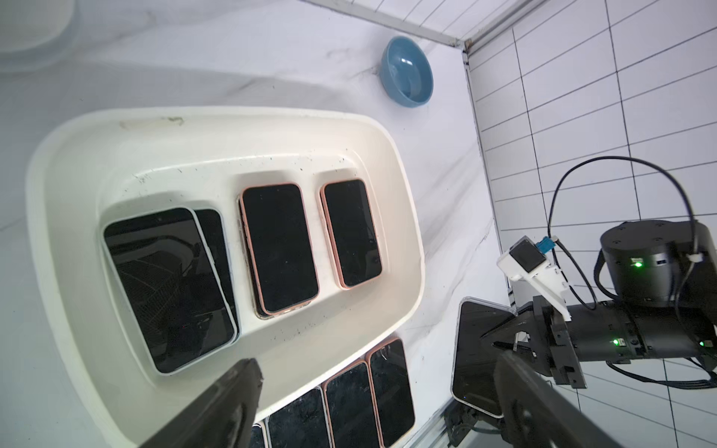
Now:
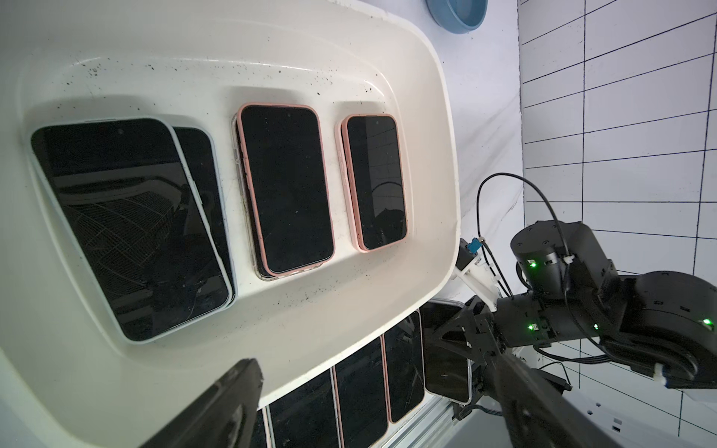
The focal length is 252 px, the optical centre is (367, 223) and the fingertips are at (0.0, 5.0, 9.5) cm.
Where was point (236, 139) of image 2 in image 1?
[239, 212]
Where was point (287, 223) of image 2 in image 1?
[279, 271]
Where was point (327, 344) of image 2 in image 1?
[316, 367]
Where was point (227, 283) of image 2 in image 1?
[233, 323]
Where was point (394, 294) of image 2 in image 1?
[373, 323]
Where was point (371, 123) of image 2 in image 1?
[343, 186]
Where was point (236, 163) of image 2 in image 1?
[239, 229]
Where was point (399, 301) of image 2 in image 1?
[376, 328]
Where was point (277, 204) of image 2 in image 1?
[271, 257]
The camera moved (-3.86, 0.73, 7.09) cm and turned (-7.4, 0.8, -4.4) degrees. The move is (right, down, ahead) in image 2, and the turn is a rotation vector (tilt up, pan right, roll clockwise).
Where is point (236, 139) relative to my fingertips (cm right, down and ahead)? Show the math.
Match in image 1: (239, 212)
Lens distortion: small, but non-square pixels can throw off triangulation
Depth ≈ 21.7 cm
Right of the camera ≈ -11.3 cm
Down from the camera ≈ -6.8 cm
From the fingertips = (right, down, depth) - fingertips = (-11.3, -6.8, 21.7) - (0.0, 5.0, 9.5) = (-11.3, -11.8, 12.2) cm
Between the fingers? no
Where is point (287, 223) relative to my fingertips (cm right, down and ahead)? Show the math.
Match in image 1: (279, 271)
Lens distortion: small
With the camera's turn undone = (279, 271) rotated by (7.4, -0.8, 4.4) degrees = (274, 231)
Shift in x = 274 - 287 = -13 px
Pixels from centre = 274 - 367 = -93 px
Depth = (focal length × move right - pixels from centre × move ahead) / shift = (252 × (-3.86) - (-93) × 7.09) / (-13) = (-972.72 - (-659.37)) / (-13) = -313.35 / (-13) = 24.1 cm
Right of the camera = (x - centre x) × depth / focal length = (287 - 367) × 24.1 / 252 = -7.7 cm
Down from the camera = (y - centre y) × depth / focal length = (223 - 223) × 24.1 / 252 = 0.0 cm
From the fingertips = (right, down, depth) - fingertips = (-7.7, 0.0, 24.1) - (0.0, 5.0, 9.5) = (-7.7, -5.0, 14.6) cm
Between the fingers? no
